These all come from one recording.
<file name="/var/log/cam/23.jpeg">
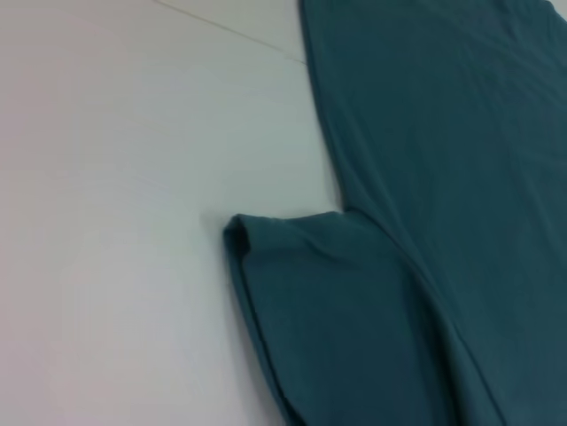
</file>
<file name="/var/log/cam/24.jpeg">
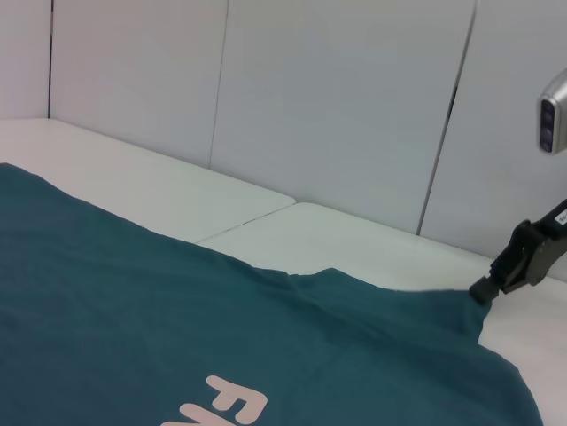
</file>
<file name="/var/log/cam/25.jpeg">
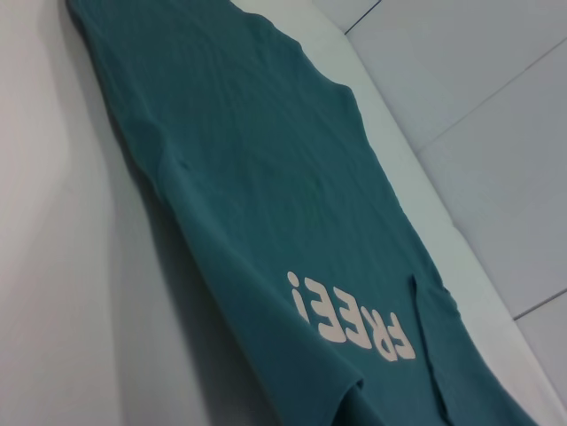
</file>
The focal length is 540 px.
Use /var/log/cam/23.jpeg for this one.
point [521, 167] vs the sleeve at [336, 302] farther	Point [521, 167]
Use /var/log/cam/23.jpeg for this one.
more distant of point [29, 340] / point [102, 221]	Point [102, 221]
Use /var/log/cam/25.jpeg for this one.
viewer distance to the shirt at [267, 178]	0.482 m
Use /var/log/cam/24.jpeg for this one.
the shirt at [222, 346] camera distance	0.425 m
